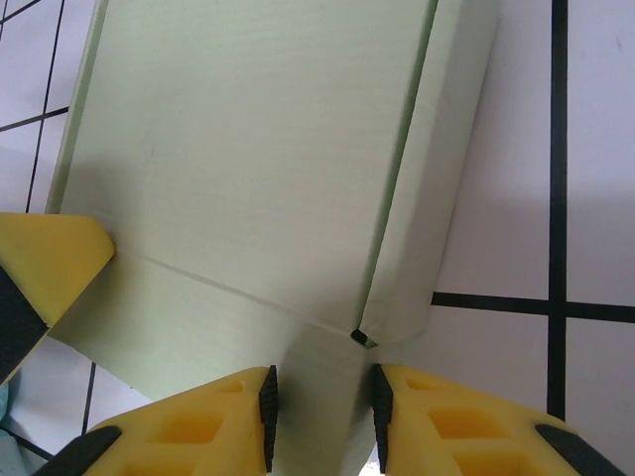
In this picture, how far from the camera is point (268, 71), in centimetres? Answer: That's 10.8 centimetres.
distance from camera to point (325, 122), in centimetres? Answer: Its depth is about 9.6 centimetres.
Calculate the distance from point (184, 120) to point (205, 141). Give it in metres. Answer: I'd say 0.014 metres.
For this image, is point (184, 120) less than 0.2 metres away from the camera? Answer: yes
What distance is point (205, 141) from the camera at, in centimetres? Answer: That's 11.8 centimetres.
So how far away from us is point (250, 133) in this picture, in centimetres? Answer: 10.9 centimetres or so.
